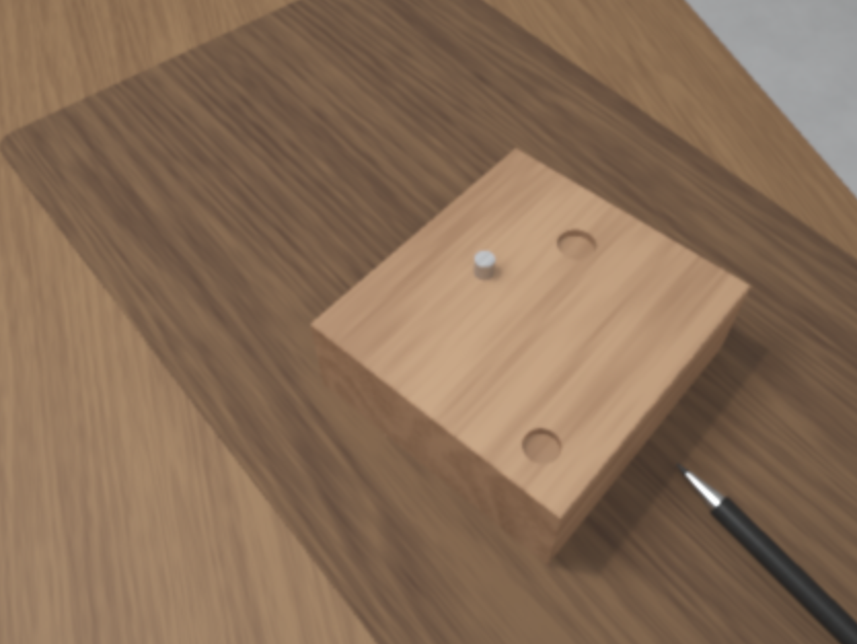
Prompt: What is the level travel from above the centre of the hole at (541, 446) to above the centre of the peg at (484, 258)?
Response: roughly 2.5 inches

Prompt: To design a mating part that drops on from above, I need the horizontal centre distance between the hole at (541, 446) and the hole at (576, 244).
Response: roughly 3.0 inches

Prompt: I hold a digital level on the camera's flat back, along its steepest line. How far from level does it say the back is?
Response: roughly 35°

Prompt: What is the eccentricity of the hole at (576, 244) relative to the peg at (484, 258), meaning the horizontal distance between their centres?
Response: roughly 1.3 inches

